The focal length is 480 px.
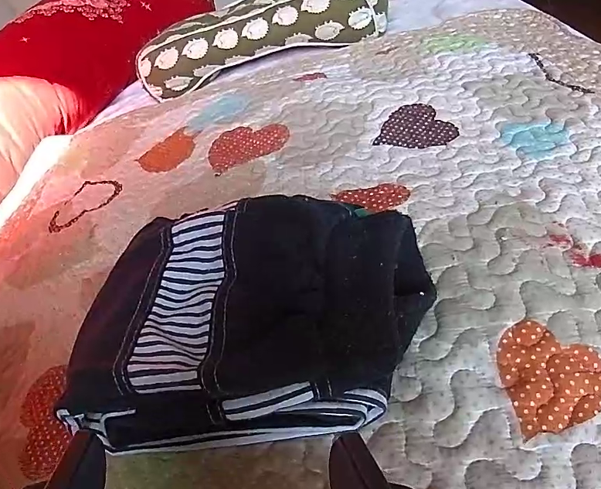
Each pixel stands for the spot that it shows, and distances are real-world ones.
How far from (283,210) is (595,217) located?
0.621ft

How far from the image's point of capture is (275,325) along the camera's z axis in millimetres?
201

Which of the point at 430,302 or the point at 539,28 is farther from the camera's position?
the point at 539,28

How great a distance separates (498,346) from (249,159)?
29.9cm

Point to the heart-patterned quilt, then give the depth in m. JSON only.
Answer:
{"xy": [573, 217], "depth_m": 0.257}

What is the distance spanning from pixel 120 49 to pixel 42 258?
64.9 cm

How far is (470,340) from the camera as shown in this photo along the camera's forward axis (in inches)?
8.55

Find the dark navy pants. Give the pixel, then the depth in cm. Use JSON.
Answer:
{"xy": [264, 318], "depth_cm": 20.5}

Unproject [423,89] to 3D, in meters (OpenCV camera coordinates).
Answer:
(0.124, -0.154, 0.442)

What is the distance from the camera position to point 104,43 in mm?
856

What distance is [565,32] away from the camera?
473 mm

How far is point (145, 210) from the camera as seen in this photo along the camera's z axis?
0.437 meters

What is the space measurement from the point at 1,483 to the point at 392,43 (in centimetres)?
63.8

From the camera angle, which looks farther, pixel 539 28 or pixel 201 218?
pixel 539 28

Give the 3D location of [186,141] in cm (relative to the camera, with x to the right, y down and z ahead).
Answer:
(-12.9, -12.2, 53.7)

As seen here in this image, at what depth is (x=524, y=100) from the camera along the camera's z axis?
1.220ft

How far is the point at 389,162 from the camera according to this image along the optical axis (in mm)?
370

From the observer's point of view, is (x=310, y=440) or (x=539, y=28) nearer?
(x=310, y=440)

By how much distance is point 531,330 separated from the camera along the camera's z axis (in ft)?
0.685
